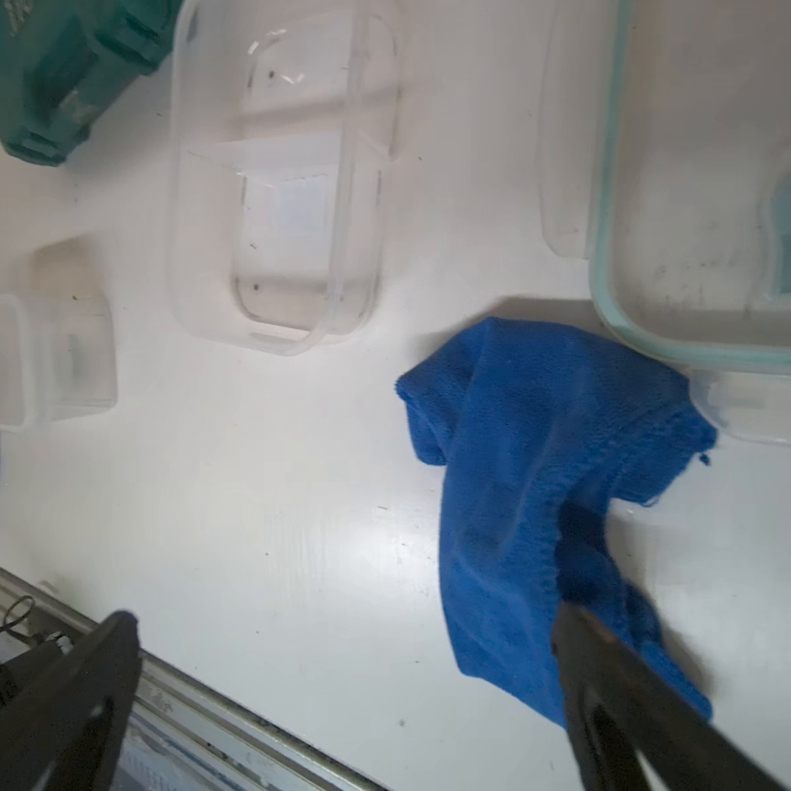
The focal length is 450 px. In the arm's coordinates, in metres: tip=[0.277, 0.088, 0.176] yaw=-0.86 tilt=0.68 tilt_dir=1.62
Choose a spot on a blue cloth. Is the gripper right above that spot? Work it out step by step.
Blue cloth: at (520, 477)
Where the gripper would land: (490, 489)
Gap right in the picture ≈ 0.012 m
Gap up in the picture ≈ 0.007 m
Picture right, in the arm's axes = (cos(yaw), sin(yaw)) = (cos(-0.86), sin(-0.86)) = (0.652, -0.758)
Picture up, in the arm's axes = (-sin(yaw), cos(yaw)) = (0.758, 0.652)
Move = gap right · picture right + gap up · picture up = 0.012 · (0.652, -0.758) + 0.007 · (0.758, 0.652) = (0.013, -0.005) m
New position = tip + move = (0.277, 0.088) + (0.013, -0.005) = (0.290, 0.083) m
Length of the move = √(0.013² + (-0.005)²) = 0.014 m
Lined up (within 0.02 m)? 0.014 < 0.02, so yes
